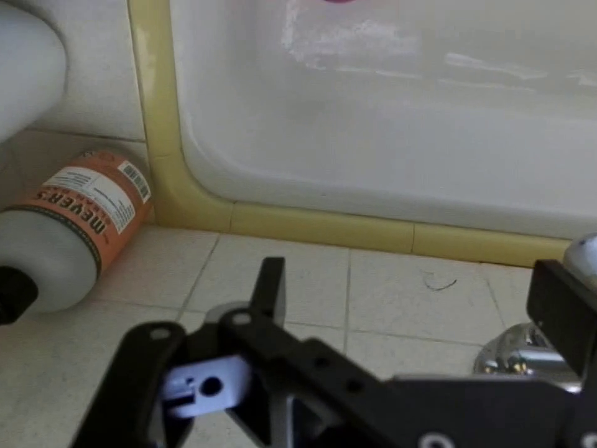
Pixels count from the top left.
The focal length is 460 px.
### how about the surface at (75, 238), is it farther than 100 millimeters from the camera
yes

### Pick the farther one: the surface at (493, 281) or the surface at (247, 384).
the surface at (493, 281)

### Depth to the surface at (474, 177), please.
393 millimeters

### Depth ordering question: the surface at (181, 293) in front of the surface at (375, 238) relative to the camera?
yes

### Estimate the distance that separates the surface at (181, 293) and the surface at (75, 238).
80 millimeters

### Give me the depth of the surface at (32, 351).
272 millimeters

